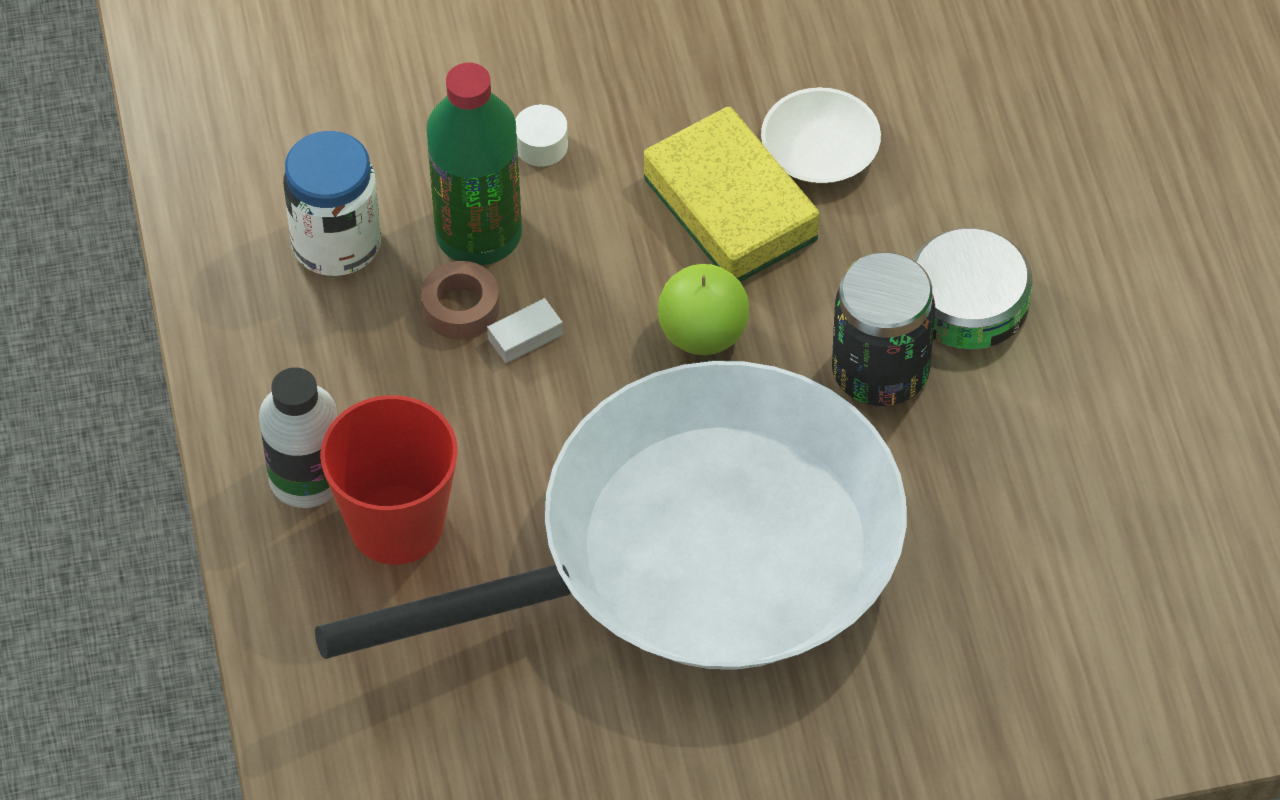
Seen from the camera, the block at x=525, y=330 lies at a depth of 9.4 feet.
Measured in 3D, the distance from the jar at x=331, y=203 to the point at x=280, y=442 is 0.6 feet.
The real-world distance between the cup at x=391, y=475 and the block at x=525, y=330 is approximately 0.5 feet.
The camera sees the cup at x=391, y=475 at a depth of 9.2 feet.
